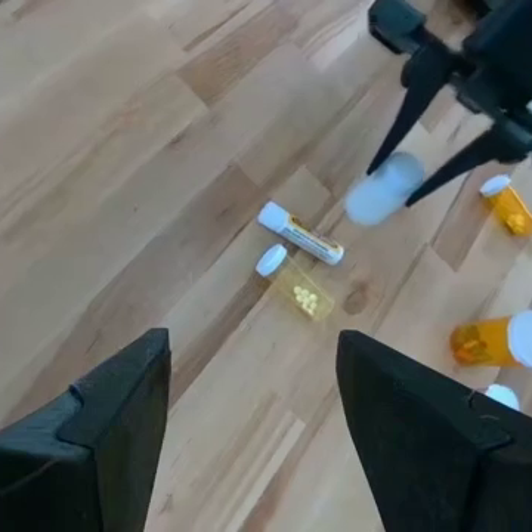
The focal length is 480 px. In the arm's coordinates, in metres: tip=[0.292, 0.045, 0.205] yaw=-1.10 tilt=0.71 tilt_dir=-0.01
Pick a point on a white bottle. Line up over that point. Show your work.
White bottle: pixel (384, 189)
Where the gripper would land: (107, 386)
Offset right in the image ~ 0.188 m
Offset up in the image ~ 0.144 m
Image right, in the arm's axes = (cos(yaw), sin(yaw)) = (cos(-1.10), sin(-1.10)) = (0.454, -0.891)
Image up, in the arm's axes = (-sin(yaw), cos(yaw)) = (0.891, 0.454)
Move = offset right * image right + offset up * image up = 0.188 * (0.454, -0.891) + 0.144 * (0.891, 0.454) = (0.214, -0.102) m
New position = tip + move = (0.292, 0.045) + (0.214, -0.102) = (0.506, -0.057) m
Distance to move = sqrt(0.214**2 + (-0.102)**2) = 0.237 m
Lined up already (within 0.02 m)? 0.237 >= 0.02, so no
